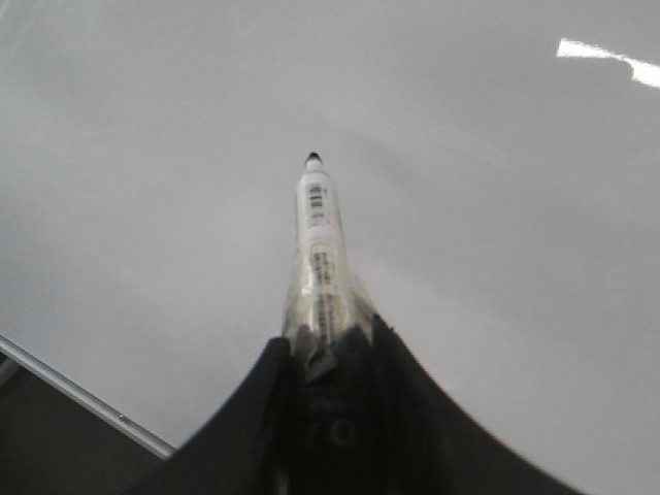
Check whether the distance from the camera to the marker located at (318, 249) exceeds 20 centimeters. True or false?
true

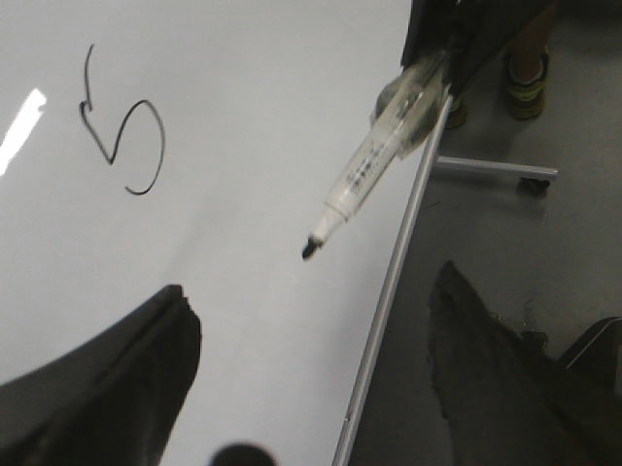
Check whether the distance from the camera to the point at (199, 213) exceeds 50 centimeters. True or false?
false

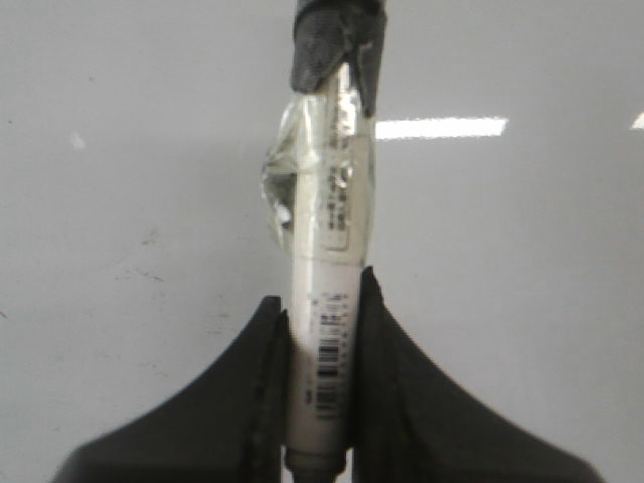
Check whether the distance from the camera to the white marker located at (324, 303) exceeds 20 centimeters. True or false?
false

